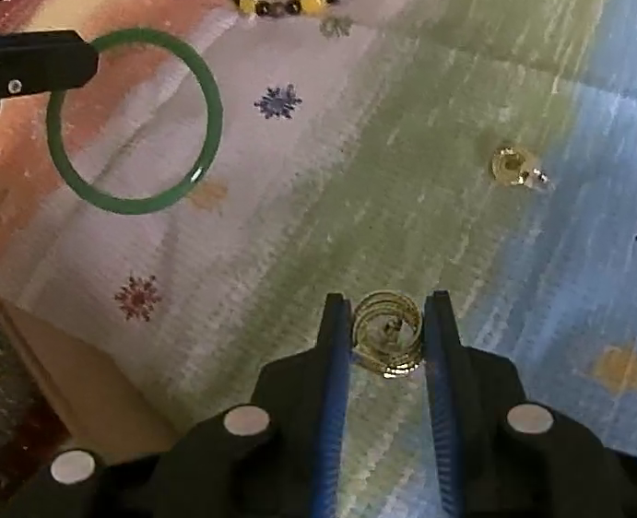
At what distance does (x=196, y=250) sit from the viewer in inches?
9.87

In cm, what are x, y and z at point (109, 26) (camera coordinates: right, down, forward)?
(-14.9, -15.4, 34.8)

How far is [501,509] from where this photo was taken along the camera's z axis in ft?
0.222

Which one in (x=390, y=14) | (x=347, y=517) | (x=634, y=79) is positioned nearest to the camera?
(x=347, y=517)

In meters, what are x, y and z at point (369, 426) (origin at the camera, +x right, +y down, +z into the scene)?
(0.017, 0.061, 0.199)

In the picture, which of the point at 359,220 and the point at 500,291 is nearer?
the point at 500,291

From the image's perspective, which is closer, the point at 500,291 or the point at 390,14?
the point at 500,291

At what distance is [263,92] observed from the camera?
283 mm

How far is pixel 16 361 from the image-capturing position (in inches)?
7.94

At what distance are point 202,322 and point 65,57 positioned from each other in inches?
4.66

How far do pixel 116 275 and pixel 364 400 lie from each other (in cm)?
12.9

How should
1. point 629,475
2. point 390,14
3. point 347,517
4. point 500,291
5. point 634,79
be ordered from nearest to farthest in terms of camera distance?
point 629,475, point 347,517, point 500,291, point 634,79, point 390,14

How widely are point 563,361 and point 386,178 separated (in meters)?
0.109

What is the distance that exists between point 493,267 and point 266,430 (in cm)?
15.4

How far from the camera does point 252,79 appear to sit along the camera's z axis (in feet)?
0.950

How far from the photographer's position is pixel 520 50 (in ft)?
0.841

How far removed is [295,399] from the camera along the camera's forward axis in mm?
90

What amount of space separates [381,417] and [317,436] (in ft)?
0.404

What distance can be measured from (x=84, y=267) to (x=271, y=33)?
0.538 feet

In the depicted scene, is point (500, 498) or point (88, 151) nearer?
point (500, 498)

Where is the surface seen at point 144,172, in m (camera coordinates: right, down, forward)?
(-0.089, -0.042, 0.277)

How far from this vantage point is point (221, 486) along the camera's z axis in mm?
71

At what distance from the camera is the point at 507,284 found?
210 millimetres
